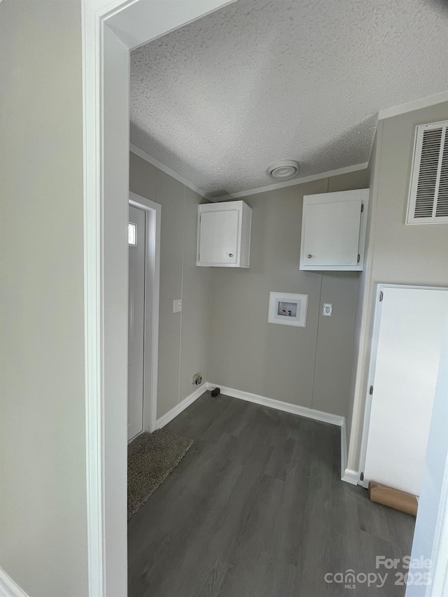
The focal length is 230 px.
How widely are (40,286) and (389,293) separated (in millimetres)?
1840

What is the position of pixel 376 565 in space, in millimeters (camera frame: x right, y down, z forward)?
(813, 1418, 1245)

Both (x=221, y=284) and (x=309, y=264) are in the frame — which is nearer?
(x=309, y=264)

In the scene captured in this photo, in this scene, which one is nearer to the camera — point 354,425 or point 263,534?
point 263,534

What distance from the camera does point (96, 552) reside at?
767 mm

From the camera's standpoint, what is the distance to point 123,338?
754 millimetres

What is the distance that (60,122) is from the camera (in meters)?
0.75

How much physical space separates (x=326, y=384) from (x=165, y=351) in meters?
1.71

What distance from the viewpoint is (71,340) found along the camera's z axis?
0.76m

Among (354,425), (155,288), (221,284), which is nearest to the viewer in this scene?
(354,425)

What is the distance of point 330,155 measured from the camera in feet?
6.48

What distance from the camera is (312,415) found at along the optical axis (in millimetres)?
2555

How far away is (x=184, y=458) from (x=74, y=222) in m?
1.99

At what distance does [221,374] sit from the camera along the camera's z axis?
9.94 feet

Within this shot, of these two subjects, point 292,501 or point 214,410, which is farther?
point 214,410

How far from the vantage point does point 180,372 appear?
258 centimetres

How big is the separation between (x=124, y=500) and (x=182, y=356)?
1765 millimetres

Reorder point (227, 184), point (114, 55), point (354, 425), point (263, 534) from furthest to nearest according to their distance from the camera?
point (227, 184) → point (354, 425) → point (263, 534) → point (114, 55)

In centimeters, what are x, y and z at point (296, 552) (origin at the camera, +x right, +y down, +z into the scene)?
(40, 140, 129)

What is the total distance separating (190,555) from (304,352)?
1.86 metres

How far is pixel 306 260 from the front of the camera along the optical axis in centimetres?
220

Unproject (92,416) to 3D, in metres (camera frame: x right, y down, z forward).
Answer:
(-0.40, 0.36, 0.72)

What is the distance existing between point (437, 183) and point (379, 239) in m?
0.40
